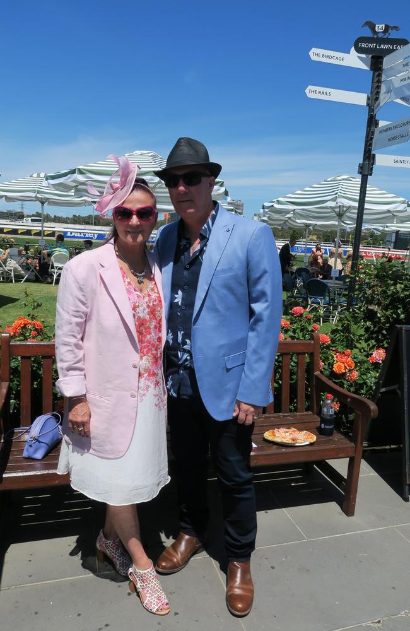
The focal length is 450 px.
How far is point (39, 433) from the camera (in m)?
2.539
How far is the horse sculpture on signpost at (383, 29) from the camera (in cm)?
429.3
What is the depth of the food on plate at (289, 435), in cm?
285.7
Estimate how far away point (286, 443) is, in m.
2.775
